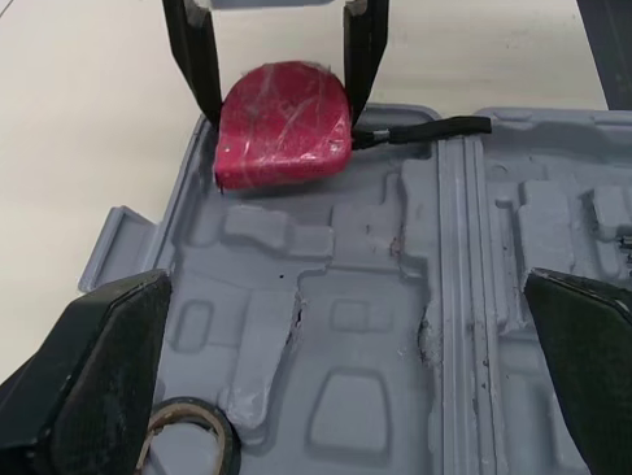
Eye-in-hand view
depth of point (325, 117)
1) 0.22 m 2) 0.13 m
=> 1
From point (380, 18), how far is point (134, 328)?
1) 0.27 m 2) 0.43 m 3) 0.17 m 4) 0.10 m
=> 3
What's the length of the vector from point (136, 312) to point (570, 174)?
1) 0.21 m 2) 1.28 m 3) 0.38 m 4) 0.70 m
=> 1
